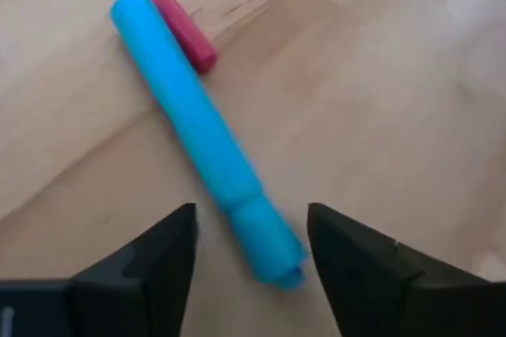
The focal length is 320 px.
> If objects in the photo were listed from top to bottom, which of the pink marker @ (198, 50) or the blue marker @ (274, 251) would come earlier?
the pink marker
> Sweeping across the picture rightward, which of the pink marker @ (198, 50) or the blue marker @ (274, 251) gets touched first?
the pink marker
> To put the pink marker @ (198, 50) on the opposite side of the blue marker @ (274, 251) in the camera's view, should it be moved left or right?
right
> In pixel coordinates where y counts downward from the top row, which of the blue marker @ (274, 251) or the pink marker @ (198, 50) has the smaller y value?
the pink marker
